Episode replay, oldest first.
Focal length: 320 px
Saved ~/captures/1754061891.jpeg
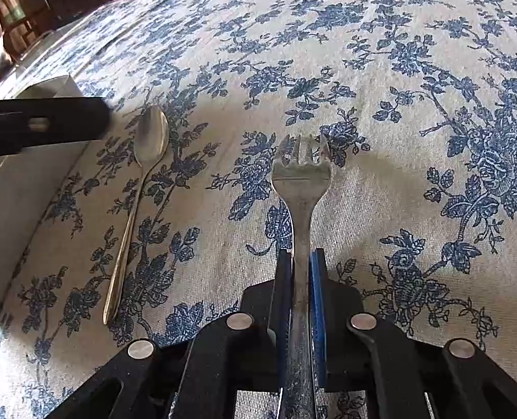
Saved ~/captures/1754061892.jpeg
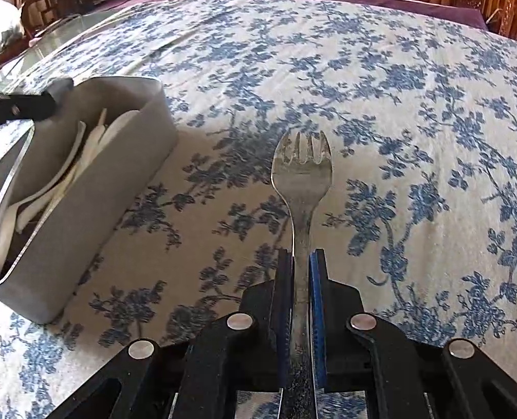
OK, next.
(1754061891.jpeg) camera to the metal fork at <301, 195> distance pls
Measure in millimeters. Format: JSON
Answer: {"answer_mm": 142}
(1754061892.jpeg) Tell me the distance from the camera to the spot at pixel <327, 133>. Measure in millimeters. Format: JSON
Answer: {"answer_mm": 251}
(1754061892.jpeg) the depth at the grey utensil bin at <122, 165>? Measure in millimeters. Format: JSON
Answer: {"answer_mm": 208}
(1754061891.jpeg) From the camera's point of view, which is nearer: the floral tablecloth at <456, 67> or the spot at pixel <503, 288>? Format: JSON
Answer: {"answer": "spot at pixel <503, 288>"}
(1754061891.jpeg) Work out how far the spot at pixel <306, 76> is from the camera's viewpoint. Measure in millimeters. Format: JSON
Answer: {"answer_mm": 207}
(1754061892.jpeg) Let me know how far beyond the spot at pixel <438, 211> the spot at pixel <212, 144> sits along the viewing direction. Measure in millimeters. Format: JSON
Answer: {"answer_mm": 70}
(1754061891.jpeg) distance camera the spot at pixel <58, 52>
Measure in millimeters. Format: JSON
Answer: {"answer_mm": 514}
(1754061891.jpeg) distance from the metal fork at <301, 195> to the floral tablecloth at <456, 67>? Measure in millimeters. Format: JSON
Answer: {"answer_mm": 154}
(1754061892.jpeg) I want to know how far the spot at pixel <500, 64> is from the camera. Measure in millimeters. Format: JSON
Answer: {"answer_mm": 319}
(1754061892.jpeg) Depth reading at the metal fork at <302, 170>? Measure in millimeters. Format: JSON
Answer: {"answer_mm": 153}
